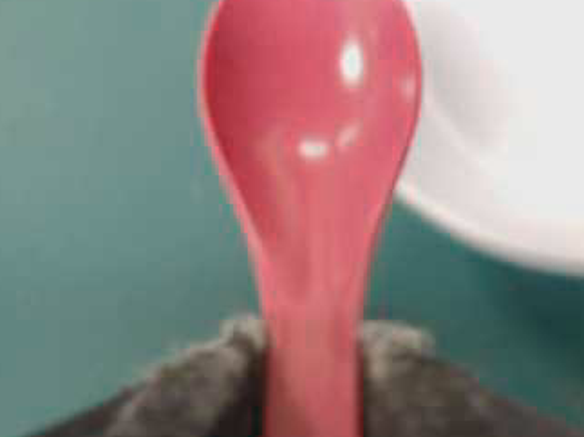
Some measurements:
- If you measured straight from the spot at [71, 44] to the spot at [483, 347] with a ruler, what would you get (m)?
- Roughly 0.172 m
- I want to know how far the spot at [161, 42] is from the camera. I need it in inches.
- Roughly 15.1 in
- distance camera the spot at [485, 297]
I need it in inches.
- Roughly 12.5 in
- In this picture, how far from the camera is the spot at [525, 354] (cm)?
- Roughly 30.7 cm
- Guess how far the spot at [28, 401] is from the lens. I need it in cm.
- Roughly 32.0 cm
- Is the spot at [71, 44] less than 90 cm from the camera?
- Yep
